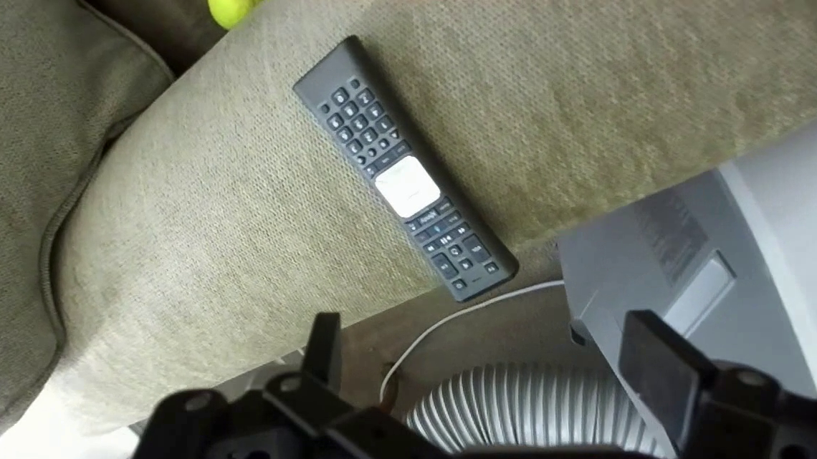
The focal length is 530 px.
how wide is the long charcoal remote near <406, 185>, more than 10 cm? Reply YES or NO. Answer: NO
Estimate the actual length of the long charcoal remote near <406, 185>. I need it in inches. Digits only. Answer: 7.1
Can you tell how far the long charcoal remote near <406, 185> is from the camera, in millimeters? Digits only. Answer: 335
